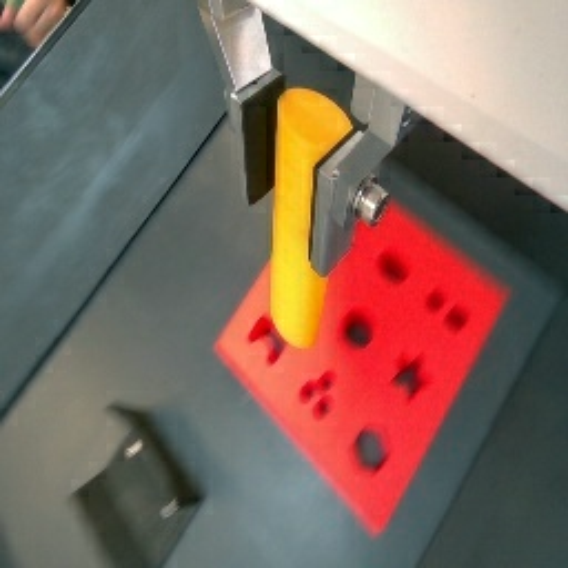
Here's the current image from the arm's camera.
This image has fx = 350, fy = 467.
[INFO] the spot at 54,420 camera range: 485 mm
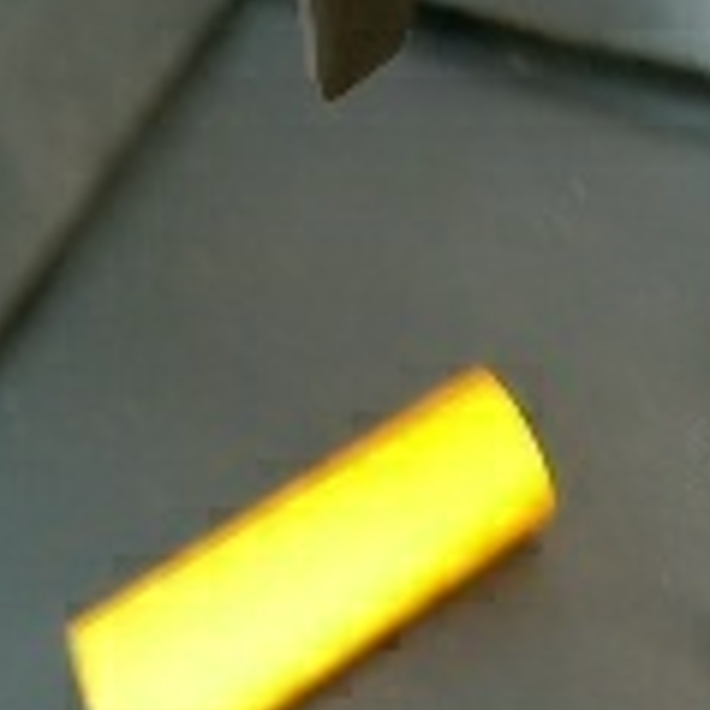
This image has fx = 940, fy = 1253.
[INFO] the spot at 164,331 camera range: 265 mm
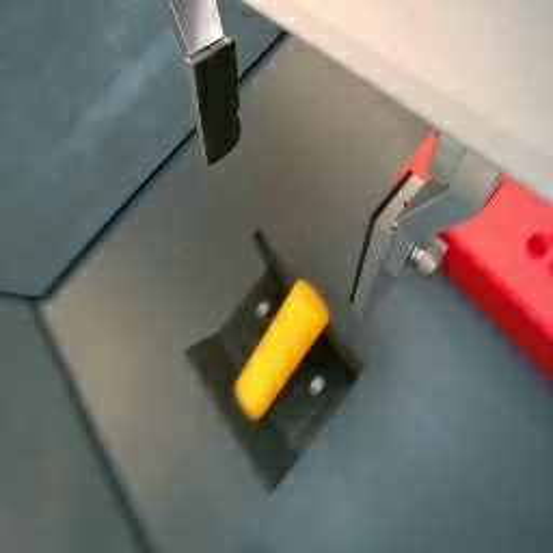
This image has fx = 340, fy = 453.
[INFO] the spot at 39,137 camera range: 358 mm
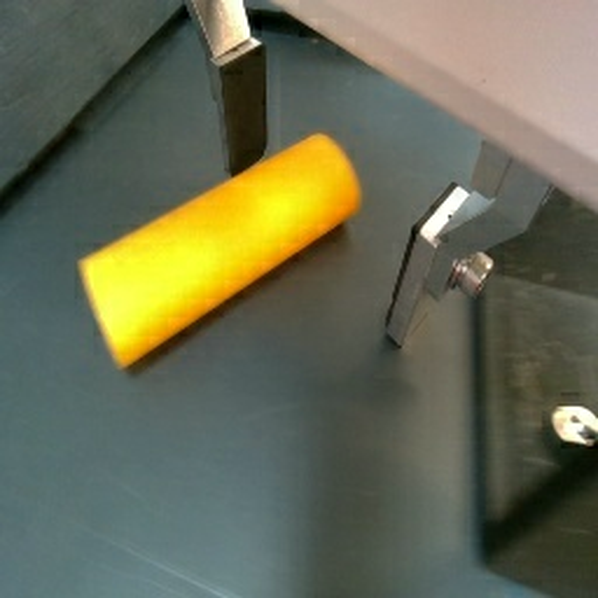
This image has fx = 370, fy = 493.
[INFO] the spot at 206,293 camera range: 125 mm
